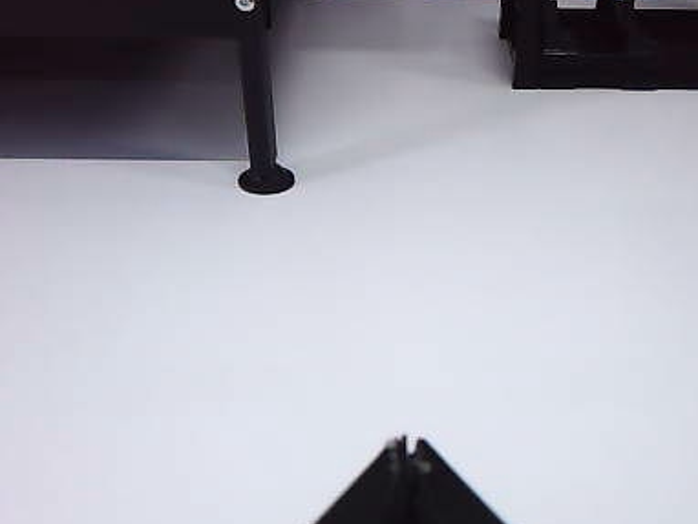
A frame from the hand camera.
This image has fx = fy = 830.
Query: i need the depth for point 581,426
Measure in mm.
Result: Maybe 278 mm.
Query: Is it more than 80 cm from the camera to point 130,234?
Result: no
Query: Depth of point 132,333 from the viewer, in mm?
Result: It's roughly 327 mm from the lens.
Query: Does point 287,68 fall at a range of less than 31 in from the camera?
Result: yes
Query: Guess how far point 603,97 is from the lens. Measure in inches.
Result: It's roughly 20.6 in from the lens.
